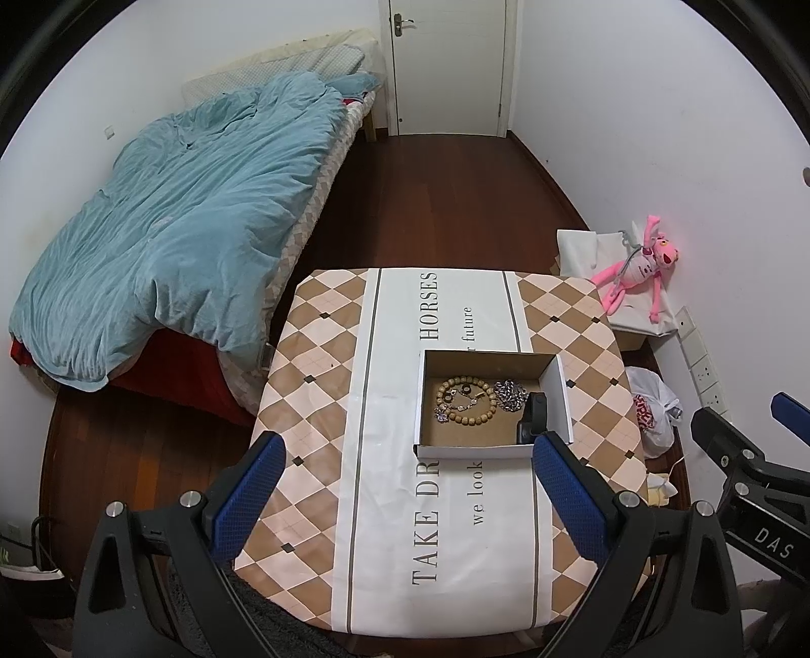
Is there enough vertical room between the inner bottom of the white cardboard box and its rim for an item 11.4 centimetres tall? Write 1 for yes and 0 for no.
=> 0
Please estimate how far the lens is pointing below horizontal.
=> approximately 54°
